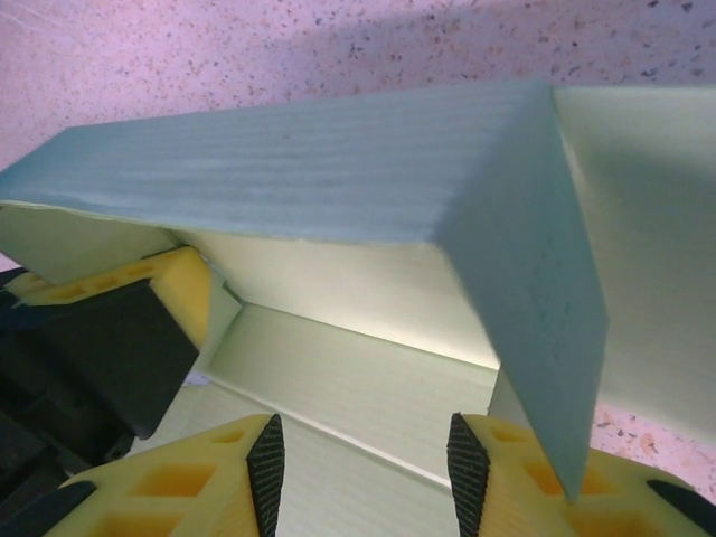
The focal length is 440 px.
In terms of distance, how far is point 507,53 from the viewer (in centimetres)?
14.6

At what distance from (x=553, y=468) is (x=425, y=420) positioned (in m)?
0.089

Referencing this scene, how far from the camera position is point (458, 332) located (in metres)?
0.134

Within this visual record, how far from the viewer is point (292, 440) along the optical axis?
0.177 m

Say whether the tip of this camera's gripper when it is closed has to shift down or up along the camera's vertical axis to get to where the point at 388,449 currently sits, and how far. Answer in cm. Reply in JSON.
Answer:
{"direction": "down", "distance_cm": 2.8}

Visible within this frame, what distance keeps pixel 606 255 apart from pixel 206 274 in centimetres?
14.5

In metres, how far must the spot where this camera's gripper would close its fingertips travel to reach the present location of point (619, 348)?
0.079

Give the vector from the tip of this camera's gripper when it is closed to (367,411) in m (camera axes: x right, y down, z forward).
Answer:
(0.001, 0.016, 0.068)

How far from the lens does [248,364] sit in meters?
0.195

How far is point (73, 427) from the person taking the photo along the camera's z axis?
0.138m

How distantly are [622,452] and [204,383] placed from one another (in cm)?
17.0

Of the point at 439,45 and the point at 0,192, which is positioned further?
the point at 439,45

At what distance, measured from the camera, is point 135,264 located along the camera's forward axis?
158 millimetres

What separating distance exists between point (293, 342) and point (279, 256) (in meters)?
0.051

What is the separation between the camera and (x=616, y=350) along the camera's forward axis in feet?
0.402

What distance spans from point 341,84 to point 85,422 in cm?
16.0

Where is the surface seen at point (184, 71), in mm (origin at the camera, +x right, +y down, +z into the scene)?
(-104, -120, 258)

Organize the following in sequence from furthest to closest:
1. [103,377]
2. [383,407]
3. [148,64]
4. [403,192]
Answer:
[148,64]
[383,407]
[103,377]
[403,192]

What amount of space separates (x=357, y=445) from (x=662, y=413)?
0.097 meters

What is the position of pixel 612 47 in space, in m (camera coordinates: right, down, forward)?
(0.075, -0.067, 0.128)

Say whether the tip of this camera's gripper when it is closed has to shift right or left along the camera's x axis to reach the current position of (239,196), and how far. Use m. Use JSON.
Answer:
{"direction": "left", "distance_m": 0.019}

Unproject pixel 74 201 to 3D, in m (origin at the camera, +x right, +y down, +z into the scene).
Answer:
(-0.057, -0.014, 0.087)

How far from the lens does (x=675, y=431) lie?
0.114m

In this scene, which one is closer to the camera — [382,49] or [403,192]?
[403,192]

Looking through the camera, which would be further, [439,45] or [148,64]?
[148,64]

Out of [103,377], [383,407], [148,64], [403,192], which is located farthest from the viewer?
[148,64]

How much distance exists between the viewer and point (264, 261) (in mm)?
157
